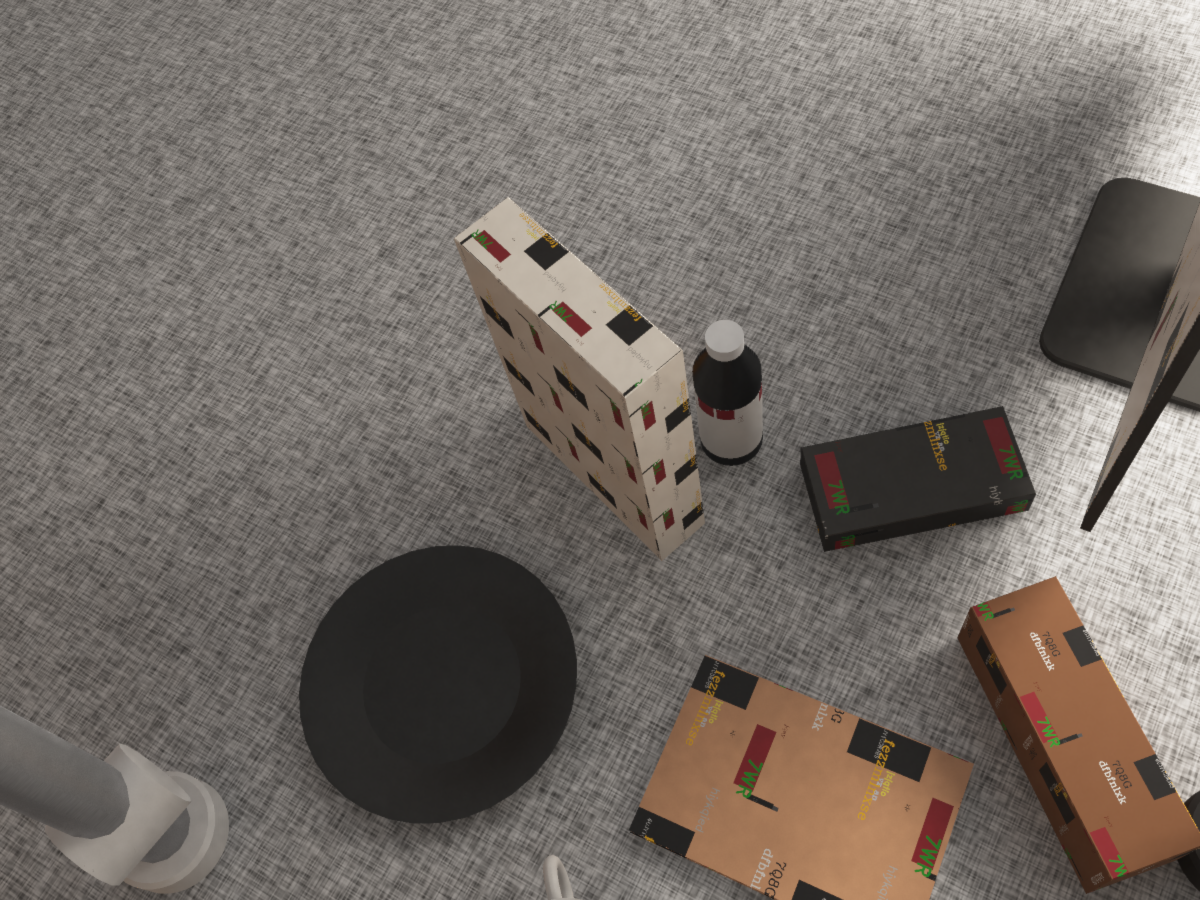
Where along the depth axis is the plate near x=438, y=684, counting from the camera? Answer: 0.995 m
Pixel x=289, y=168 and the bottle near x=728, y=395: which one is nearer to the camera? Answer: the bottle near x=728, y=395
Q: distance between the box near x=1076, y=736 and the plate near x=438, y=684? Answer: 0.497 m
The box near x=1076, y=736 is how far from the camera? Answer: 0.842 m
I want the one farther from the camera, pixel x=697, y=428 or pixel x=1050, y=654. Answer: pixel x=697, y=428
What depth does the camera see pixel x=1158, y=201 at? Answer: 1.112 m
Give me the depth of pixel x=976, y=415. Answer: 1.009 m
